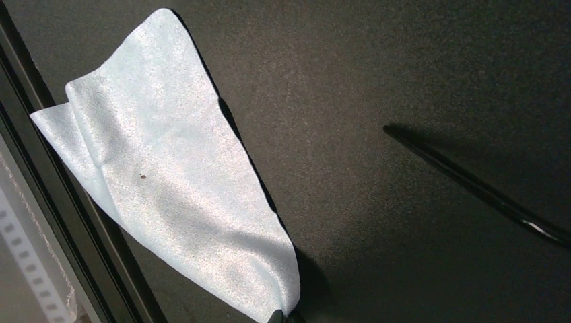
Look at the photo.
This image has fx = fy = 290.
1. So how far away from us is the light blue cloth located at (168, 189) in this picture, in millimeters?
126 mm.
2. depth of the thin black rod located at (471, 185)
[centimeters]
7.8 cm.
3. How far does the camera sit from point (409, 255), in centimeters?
9.1 cm.
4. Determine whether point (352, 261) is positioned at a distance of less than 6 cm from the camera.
No.
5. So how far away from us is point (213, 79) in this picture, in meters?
0.104 m.
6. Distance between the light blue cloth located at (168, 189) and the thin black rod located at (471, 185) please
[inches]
4.4 in.
